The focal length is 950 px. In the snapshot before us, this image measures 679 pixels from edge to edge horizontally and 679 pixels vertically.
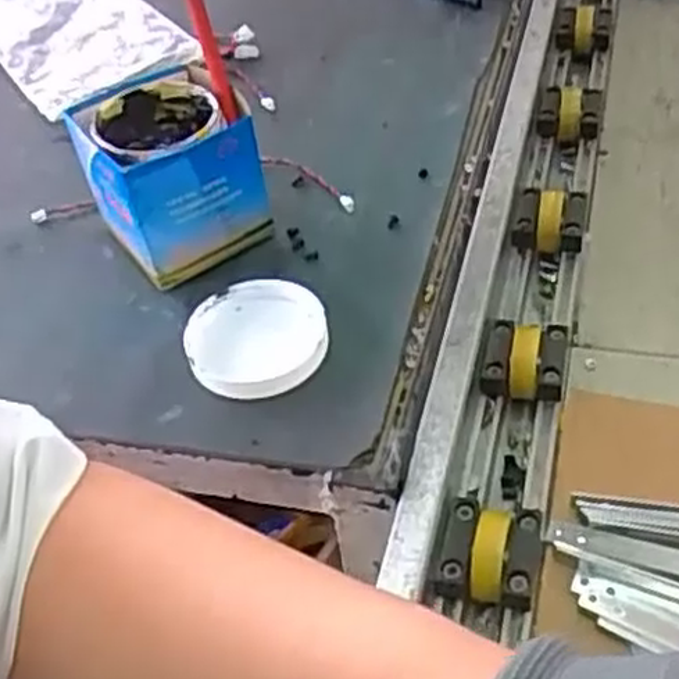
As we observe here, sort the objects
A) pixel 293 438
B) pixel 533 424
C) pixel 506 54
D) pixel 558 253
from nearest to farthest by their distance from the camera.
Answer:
pixel 293 438
pixel 533 424
pixel 558 253
pixel 506 54

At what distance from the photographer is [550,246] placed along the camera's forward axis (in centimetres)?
69.2

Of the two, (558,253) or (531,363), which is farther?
(558,253)

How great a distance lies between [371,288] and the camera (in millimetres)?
621

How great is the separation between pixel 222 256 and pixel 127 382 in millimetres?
115

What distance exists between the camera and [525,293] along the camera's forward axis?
0.699m

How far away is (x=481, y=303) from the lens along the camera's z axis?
608 mm

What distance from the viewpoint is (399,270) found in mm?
632

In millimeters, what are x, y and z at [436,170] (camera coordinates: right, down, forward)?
(74, -129, 713)

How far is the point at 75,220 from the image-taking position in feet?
2.362

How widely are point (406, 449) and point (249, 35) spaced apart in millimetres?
468

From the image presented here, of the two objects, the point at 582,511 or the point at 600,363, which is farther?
the point at 600,363

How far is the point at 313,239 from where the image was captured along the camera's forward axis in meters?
0.667

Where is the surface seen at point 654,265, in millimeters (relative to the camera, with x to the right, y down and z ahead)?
(246, -57, 723)

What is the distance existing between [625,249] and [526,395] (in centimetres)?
19.8

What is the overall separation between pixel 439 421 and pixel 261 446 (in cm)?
10.1

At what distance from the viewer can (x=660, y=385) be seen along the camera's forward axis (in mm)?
641

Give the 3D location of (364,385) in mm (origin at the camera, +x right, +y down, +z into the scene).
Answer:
(16, 27, 570)

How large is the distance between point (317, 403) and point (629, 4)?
63.8cm

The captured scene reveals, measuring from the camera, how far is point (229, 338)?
62.5cm

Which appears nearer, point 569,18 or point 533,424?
point 533,424

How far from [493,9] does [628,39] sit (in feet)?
0.490

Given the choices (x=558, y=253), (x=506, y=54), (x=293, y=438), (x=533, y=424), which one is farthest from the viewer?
(x=506, y=54)
